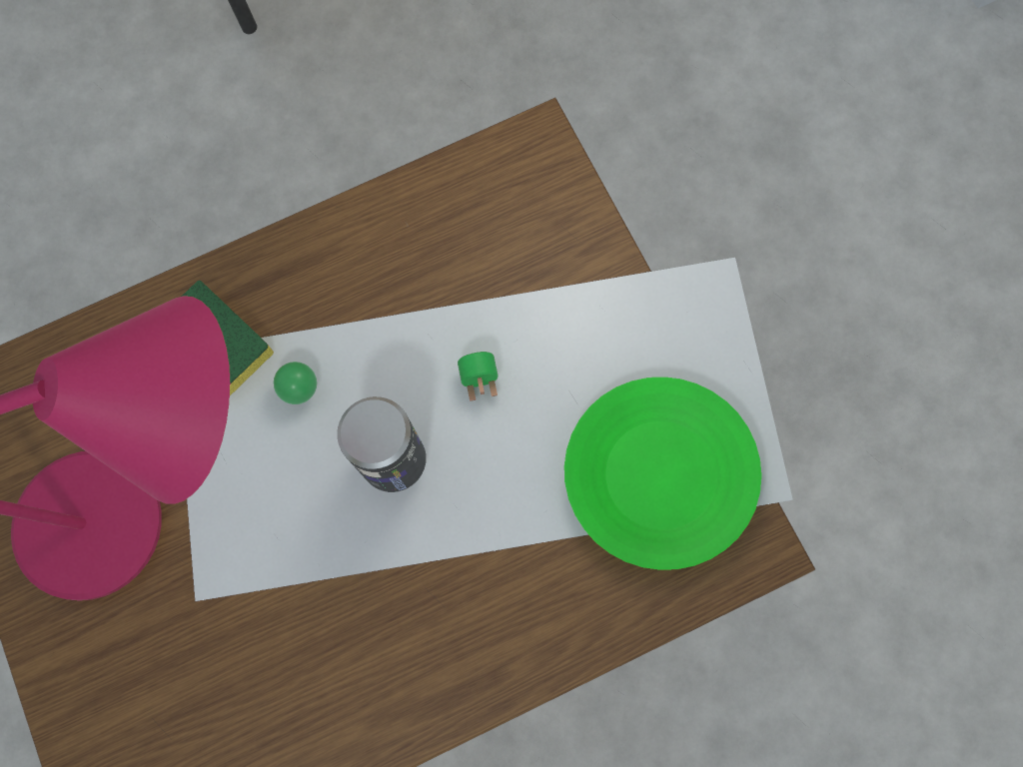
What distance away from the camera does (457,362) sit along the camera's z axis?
112.2 centimetres

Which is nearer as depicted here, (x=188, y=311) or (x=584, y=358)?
(x=188, y=311)

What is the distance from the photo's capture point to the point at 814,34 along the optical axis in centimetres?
191.4

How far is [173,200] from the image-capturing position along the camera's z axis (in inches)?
74.18

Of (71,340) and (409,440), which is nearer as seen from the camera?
(409,440)

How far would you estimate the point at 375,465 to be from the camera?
97.3 centimetres

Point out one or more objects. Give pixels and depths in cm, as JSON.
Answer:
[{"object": "ball", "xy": [295, 383], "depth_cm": 108.0}, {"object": "can", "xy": [382, 443], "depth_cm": 97.6}]

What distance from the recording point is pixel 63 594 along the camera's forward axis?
41.70 inches

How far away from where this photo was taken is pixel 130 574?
1063mm

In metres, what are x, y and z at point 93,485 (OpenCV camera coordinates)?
(-0.411, 0.101, 1.086)

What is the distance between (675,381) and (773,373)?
0.715 m

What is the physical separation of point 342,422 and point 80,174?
45.94 inches

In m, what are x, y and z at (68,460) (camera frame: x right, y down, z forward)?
(-0.439, 0.077, 1.095)

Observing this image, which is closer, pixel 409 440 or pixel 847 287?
pixel 409 440

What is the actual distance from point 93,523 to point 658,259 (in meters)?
1.039

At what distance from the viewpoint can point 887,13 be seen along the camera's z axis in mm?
1919

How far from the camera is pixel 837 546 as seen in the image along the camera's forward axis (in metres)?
1.670

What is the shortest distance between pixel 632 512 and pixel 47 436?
1.951 feet
